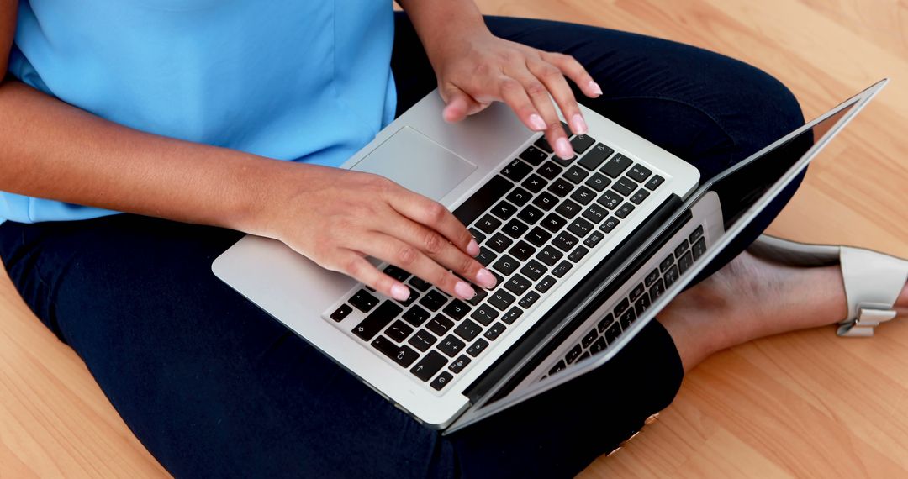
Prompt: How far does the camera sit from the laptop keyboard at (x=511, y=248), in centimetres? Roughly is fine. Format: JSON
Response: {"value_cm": 128}

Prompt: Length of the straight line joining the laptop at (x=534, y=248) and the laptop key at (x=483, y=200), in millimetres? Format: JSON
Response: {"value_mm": 65}

